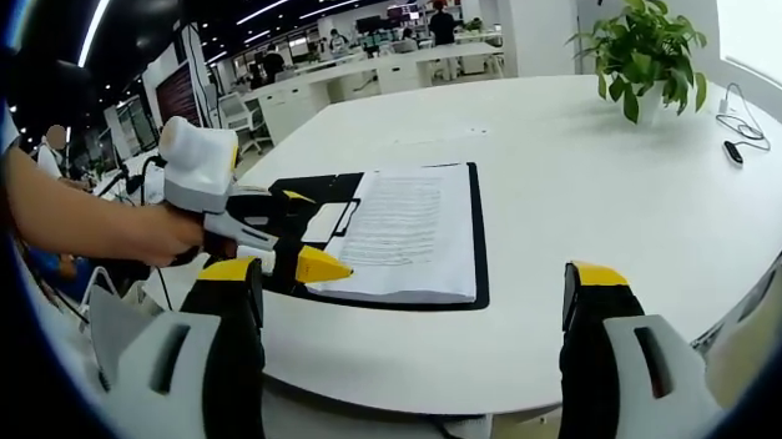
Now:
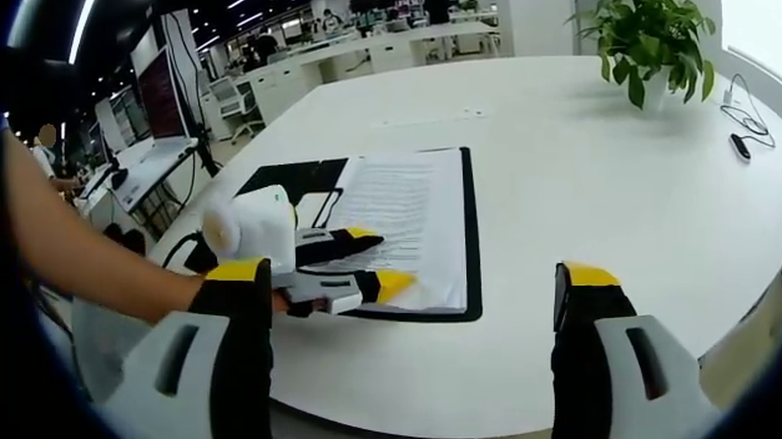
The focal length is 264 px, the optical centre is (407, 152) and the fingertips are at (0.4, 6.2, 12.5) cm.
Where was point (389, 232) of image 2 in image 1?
[405, 233]
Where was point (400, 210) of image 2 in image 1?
[414, 215]
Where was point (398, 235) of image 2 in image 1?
[413, 235]
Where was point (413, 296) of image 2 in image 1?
[427, 287]
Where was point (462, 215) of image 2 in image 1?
[469, 220]
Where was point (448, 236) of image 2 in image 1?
[457, 237]
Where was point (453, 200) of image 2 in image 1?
[461, 207]
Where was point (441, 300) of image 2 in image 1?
[452, 291]
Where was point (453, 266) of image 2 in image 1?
[462, 262]
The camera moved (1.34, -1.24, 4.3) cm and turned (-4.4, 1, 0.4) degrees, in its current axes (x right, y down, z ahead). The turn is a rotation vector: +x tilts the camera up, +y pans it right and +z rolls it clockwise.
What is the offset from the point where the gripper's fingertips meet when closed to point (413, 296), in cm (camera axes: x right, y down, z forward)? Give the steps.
Same point in image 1: (427, 287)
Lens distortion: significant, but it mostly cancels in the depth
Corrected for the turn = (427, 287) rotated by (4.4, -1, -0.4) degrees = (423, 262)
Parallax in y = 262 − 296 = -34 px
Pixels from centre = 262 − 152 = 110 px
Depth = (focal length × move down − pixels from centre × move ahead) ÷ parallax = (264 × (-1.24) − 110 × 4.3) ÷ (-34) = (-327.36 − 473) ÷ (-34) = -800.36 ÷ (-34) = 23.5 cm
Right of the camera ≈ 0.6 cm
Down from the camera ≈ 14.3 cm
From the fingertips = (right, down, depth) − fingertips = (0.6, 14.3, 23.5) − (0.4, 6.2, 12.5) = (0.2, 8.1, 11.0) cm
Between the fingers? no
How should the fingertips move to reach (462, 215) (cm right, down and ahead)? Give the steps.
Same point in image 1: (469, 220)
Lens distortion: too large to triangulate
Depth ≈ 32.2 cm
Right of the camera ≈ 6.9 cm
Down from the camera ≈ 7.9 cm
From the fingertips = (right, down, depth) − fingertips = (6.9, 7.9, 32.2) − (0.4, 6.2, 12.5) = (6.5, 1.7, 19.7) cm
Between the fingers? no
